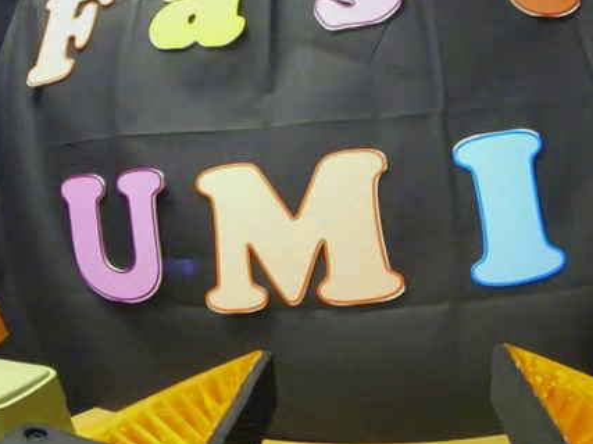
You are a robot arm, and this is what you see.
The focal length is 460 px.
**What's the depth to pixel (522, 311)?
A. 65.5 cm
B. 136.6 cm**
A.

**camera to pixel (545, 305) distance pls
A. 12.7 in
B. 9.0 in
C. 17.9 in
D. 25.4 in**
D.

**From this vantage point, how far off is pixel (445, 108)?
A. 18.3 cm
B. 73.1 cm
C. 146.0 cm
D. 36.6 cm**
B.

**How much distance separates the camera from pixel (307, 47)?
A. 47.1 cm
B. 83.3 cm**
B.

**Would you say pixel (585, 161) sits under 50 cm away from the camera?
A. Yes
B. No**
B.

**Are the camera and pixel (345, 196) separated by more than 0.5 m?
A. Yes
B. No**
A.

